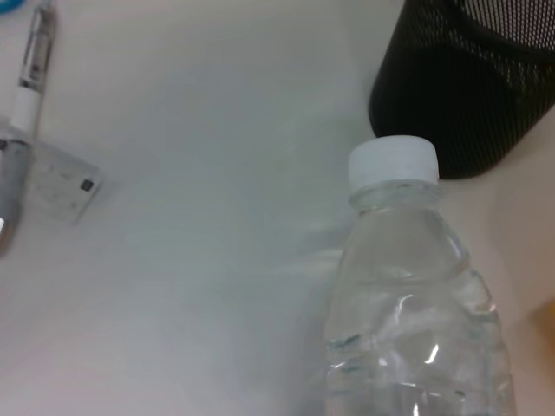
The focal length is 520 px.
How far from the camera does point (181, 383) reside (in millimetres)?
231

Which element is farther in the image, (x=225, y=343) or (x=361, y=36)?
(x=361, y=36)

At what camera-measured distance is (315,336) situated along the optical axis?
0.24 meters

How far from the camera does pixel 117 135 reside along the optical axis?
27.2 cm

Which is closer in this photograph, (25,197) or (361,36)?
(25,197)

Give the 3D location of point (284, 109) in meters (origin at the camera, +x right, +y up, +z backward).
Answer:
(0.000, 0.054, -0.283)

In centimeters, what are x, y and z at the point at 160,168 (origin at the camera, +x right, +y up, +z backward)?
(-6.2, 2.1, -26.7)

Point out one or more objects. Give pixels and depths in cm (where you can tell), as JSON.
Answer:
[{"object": "ruler", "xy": [62, 182], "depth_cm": 26.1}, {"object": "pen holder", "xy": [473, 78], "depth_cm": 20.5}, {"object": "bottle", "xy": [418, 295]}]

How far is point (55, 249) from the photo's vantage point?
249 millimetres

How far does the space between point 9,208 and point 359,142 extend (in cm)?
17.5

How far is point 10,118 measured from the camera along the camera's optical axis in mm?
271

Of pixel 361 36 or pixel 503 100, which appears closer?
pixel 503 100

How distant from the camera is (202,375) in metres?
0.23

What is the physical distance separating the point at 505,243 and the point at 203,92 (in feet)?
0.57

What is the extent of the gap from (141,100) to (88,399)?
5.88 inches

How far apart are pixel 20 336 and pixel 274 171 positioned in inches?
5.50

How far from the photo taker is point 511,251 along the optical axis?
262mm

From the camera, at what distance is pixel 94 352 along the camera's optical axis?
9.19 inches
